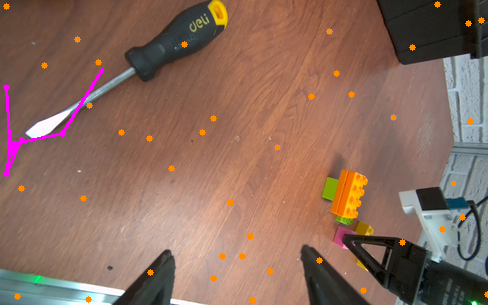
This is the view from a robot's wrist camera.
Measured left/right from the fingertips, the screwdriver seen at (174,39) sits 5.1 cm left.
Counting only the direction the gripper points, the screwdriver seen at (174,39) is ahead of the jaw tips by 9.0 cm.
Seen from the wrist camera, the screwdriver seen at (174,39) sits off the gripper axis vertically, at 10.3 cm up.
